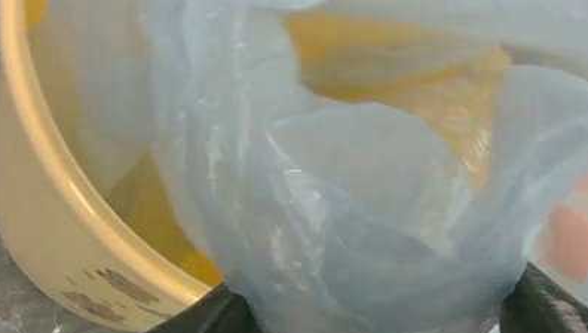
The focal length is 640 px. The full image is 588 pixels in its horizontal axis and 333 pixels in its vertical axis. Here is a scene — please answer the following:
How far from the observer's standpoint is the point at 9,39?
22.1 centimetres

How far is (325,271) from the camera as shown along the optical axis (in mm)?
124

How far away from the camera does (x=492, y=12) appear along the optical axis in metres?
0.167

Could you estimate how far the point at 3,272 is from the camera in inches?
16.66

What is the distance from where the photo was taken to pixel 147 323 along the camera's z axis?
0.331m

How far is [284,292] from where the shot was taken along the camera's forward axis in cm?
12.6

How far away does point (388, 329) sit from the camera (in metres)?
0.125

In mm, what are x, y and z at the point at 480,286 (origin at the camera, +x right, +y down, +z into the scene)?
(38, 24, 125)

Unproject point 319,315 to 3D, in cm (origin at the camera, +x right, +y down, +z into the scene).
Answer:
(0.5, 2.9, 12.5)

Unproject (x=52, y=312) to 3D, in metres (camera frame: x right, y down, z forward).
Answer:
(-0.150, 0.093, 0.429)

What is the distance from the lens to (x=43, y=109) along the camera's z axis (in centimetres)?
22.0

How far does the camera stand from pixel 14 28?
0.730ft
